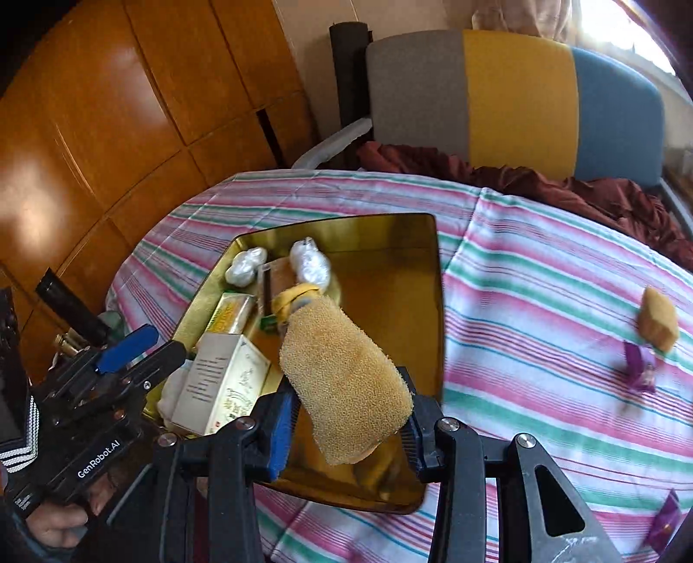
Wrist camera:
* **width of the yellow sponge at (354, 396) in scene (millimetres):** 35
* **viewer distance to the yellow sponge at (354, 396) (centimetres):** 8.9
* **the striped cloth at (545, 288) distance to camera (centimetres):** 22.9
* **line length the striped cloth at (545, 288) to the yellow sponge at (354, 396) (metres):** 0.261
